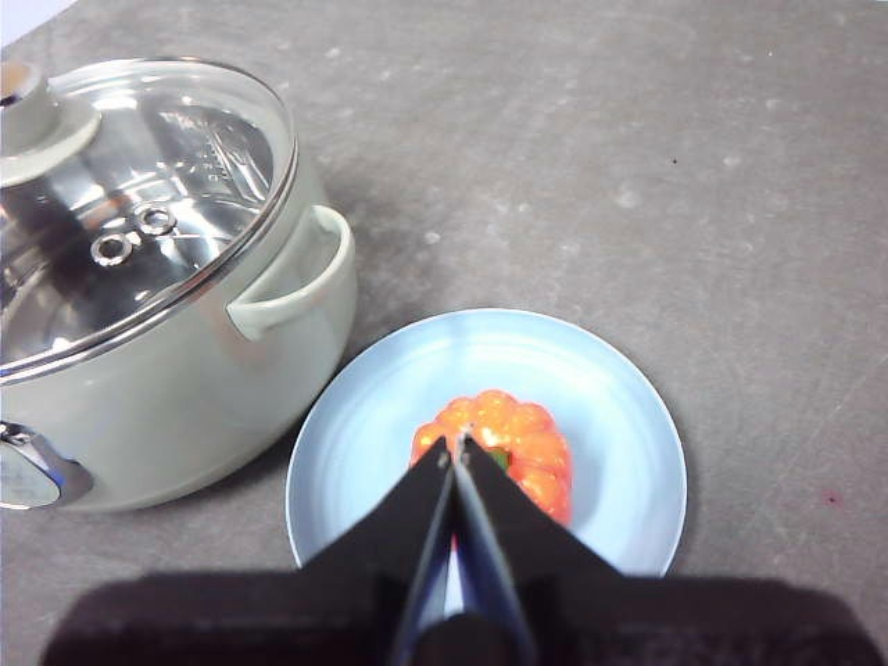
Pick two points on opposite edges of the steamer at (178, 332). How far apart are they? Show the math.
True span ≈ 25.2 cm
Opposite edges: (178, 58), (178, 497)
Span in pixels = 497 − 58 = 439 px
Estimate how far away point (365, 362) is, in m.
0.370
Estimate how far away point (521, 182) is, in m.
0.489
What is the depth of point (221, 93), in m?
0.368
